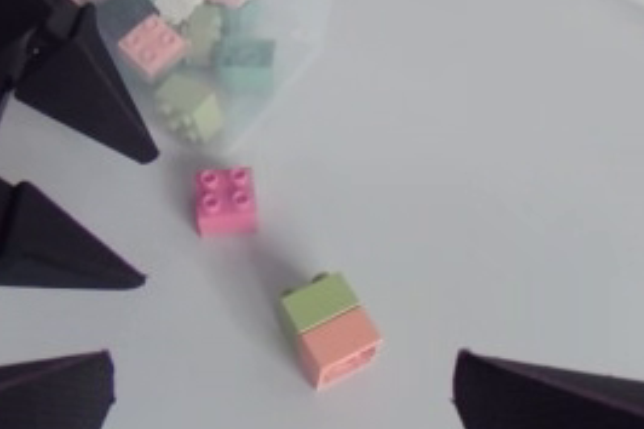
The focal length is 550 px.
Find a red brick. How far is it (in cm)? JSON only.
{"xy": [223, 199], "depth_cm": 28.9}
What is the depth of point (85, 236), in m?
0.19
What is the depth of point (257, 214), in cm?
30.8
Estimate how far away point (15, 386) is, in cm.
6.5
